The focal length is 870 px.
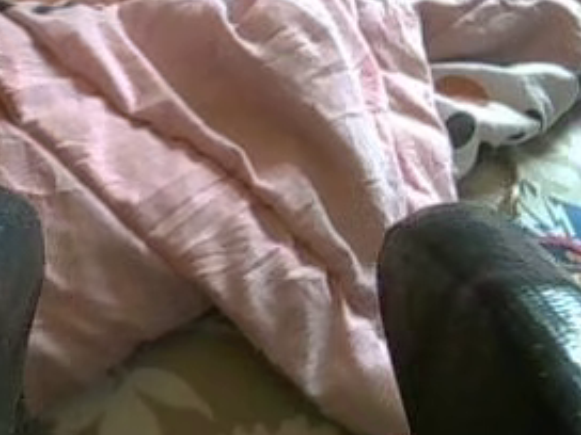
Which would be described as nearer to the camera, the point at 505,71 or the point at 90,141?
the point at 90,141

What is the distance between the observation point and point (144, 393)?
383 millimetres

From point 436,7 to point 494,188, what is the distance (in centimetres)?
12.0

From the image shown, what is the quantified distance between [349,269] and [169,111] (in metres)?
0.108

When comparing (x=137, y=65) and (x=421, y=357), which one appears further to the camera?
(x=137, y=65)

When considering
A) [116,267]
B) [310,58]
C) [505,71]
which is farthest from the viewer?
[505,71]

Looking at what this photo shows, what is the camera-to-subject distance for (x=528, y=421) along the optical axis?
69 mm

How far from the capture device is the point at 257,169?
0.388 meters

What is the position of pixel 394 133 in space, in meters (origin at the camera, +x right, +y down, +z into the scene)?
(0.050, -0.043, 0.452)

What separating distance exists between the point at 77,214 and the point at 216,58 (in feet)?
0.362

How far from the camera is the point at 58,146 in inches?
14.26

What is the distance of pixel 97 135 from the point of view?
37.6 cm

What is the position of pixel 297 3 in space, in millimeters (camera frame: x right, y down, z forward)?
(2, -105, 425)

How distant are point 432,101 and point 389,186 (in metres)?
0.104

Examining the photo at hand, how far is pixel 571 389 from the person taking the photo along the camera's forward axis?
66 millimetres

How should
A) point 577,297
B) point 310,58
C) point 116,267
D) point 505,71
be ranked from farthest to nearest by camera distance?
point 505,71 > point 310,58 > point 116,267 > point 577,297

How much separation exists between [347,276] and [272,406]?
0.219 feet

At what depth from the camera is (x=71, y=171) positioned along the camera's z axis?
35.9 centimetres

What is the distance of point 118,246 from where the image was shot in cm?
35.1

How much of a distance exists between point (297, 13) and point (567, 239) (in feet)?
0.598

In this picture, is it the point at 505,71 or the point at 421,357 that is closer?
the point at 421,357

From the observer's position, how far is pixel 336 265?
0.383 metres

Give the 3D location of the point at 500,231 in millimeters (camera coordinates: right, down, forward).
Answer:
(21, 1, 92)
